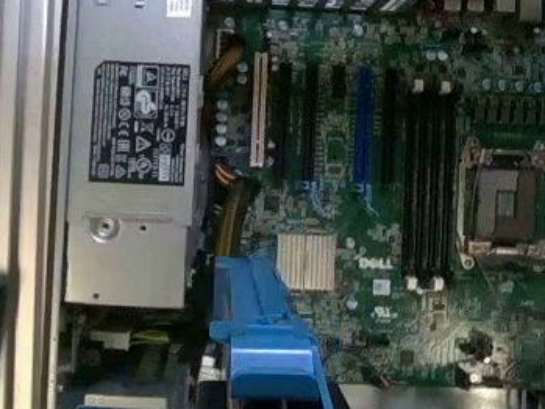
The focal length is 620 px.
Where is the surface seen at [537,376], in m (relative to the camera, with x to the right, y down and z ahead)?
(0.206, 0.134, 0.504)

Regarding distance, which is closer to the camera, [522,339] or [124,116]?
[124,116]

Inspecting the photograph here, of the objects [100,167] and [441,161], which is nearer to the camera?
[100,167]

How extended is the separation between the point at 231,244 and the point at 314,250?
0.329 ft

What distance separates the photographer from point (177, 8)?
0.317m

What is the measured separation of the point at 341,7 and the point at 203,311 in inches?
9.78

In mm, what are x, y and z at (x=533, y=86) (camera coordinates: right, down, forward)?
(202, -92, 488)

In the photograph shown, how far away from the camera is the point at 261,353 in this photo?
0.379 feet

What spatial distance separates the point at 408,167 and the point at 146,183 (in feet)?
0.778

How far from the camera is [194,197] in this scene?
32.8cm

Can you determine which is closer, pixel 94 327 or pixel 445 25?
pixel 94 327

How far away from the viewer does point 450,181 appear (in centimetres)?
48.7

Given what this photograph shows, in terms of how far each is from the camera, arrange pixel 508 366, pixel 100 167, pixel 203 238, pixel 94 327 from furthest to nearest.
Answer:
pixel 508 366, pixel 203 238, pixel 94 327, pixel 100 167

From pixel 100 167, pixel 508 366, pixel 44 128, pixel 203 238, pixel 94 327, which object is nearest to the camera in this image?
pixel 100 167

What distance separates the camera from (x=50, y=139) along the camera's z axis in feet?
1.545

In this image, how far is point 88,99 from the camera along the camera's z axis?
313 millimetres

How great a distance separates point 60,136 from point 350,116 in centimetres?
24.1

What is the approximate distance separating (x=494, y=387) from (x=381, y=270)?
0.128 metres

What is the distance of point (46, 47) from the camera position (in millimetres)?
467

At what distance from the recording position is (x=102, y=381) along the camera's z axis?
34.7 centimetres

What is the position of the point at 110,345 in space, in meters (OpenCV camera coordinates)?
(-0.102, 0.089, 0.386)

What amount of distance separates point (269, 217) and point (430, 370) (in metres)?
0.172

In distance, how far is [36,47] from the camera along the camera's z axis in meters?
0.466
